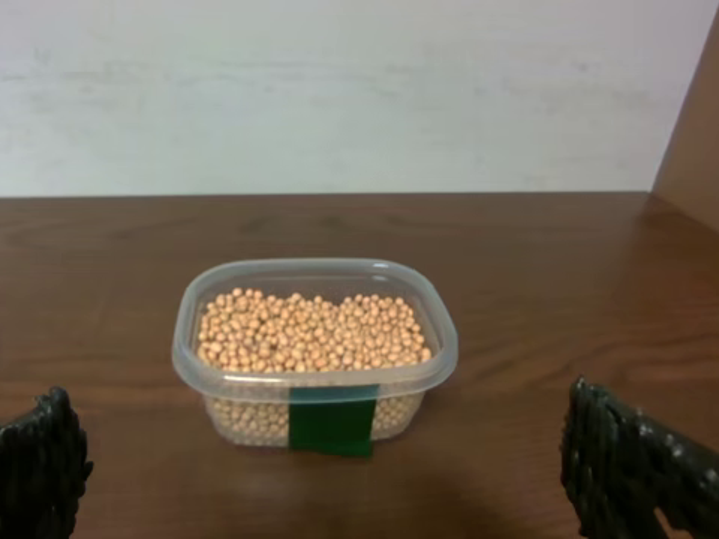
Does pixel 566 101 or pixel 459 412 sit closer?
pixel 459 412

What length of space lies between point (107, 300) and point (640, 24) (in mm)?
646

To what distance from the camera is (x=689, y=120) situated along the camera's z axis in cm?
63.9

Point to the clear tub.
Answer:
(187,337)

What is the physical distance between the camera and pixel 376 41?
1.741 ft

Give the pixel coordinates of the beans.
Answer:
[312, 330]

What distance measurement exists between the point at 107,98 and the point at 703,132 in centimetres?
69.9

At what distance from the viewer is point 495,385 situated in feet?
1.156

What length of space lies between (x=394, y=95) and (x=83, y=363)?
0.428m

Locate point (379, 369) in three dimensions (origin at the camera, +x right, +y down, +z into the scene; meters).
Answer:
(0.010, 0.052, 0.255)

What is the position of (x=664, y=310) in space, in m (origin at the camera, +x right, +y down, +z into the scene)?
(0.264, 0.036, 0.449)

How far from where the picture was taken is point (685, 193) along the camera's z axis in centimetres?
65.0

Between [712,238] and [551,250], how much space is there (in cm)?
19.7

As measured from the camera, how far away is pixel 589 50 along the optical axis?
1.923 ft

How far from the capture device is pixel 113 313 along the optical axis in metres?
0.388

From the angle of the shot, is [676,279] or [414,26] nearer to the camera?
[676,279]

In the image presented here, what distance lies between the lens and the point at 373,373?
0.252 m

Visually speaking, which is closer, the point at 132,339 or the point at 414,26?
the point at 132,339

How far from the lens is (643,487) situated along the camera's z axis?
0.077m
